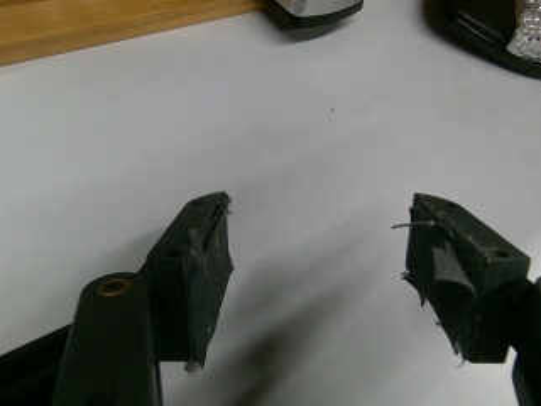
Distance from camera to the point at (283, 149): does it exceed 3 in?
Yes.

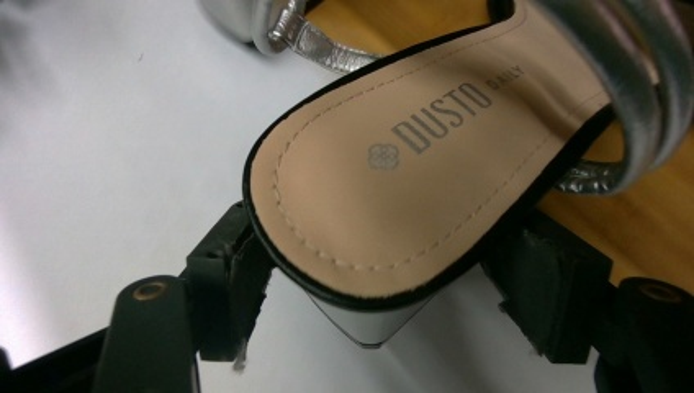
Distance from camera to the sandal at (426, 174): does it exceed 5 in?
No.

